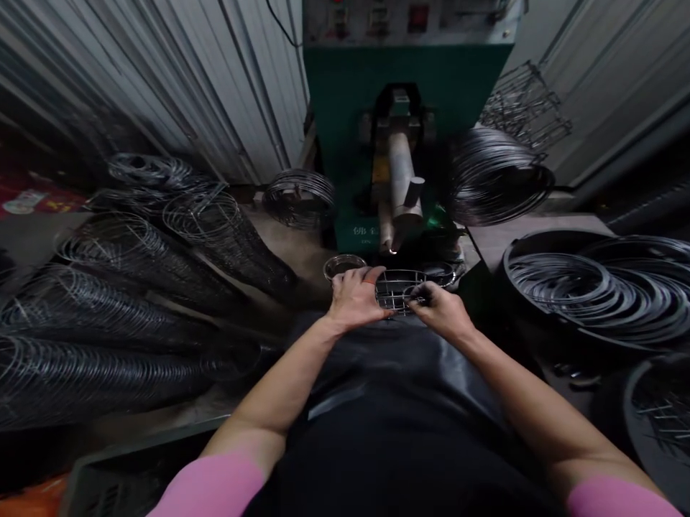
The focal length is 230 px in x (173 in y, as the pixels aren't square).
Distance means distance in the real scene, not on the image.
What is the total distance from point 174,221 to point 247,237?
7.51 inches

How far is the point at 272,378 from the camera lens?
296 mm

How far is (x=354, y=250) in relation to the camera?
3.344 ft

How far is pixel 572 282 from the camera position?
56.5cm

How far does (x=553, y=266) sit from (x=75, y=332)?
122.4 cm

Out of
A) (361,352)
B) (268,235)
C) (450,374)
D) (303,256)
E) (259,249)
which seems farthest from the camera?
(268,235)

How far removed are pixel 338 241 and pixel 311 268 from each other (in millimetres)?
291

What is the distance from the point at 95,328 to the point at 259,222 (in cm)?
103.3

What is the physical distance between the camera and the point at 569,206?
1399 millimetres

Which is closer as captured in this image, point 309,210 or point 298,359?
point 298,359

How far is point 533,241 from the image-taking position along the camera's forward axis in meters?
0.677

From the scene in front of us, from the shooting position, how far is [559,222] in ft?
2.290

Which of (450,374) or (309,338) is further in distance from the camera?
(450,374)

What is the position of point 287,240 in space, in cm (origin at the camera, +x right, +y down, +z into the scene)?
(-33.8, -13.4, 133.9)

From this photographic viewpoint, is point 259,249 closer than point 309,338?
No

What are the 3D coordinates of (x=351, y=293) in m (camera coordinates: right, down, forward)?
(0.009, 0.071, 0.340)

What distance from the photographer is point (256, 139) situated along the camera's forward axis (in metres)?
1.115

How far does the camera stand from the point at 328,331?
0.320m

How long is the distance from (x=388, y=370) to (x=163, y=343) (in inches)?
29.41

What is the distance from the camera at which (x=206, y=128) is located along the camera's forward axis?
3.527 ft

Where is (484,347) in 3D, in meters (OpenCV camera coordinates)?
(0.177, 0.150, 0.282)

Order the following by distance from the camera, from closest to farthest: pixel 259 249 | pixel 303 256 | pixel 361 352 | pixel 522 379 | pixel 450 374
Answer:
pixel 522 379, pixel 450 374, pixel 361 352, pixel 259 249, pixel 303 256

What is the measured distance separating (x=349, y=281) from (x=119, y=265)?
662 millimetres
